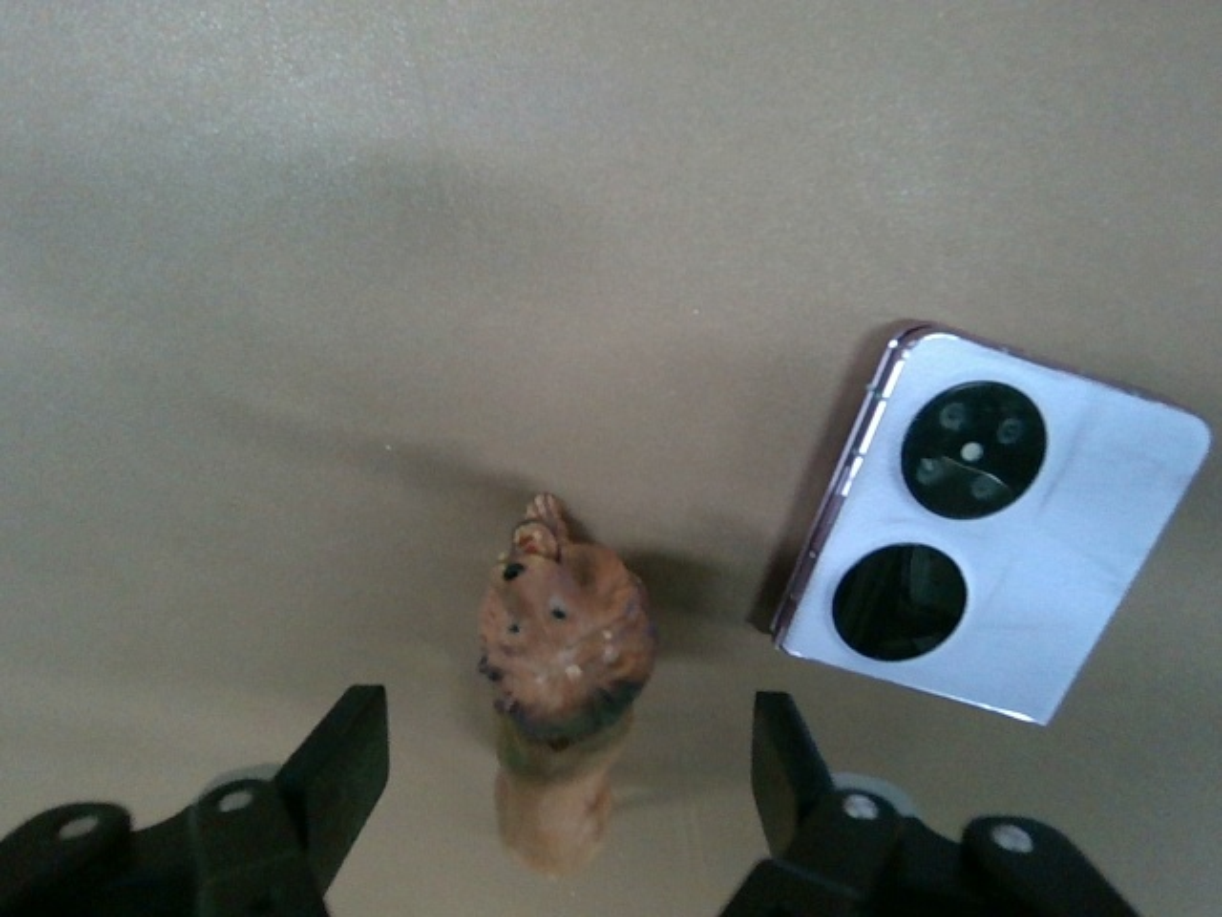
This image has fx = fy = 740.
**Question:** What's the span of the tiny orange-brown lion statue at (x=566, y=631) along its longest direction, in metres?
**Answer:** 0.081 metres

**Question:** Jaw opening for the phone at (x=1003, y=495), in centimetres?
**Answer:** 7.5 centimetres

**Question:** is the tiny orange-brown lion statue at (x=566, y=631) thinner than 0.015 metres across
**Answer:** No

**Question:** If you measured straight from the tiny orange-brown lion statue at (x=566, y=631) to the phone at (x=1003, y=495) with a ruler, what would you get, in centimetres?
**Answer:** 10.8 centimetres

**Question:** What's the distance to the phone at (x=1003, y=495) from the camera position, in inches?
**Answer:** 6.5 inches

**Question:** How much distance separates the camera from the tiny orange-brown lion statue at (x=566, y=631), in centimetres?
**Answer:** 11.8 centimetres

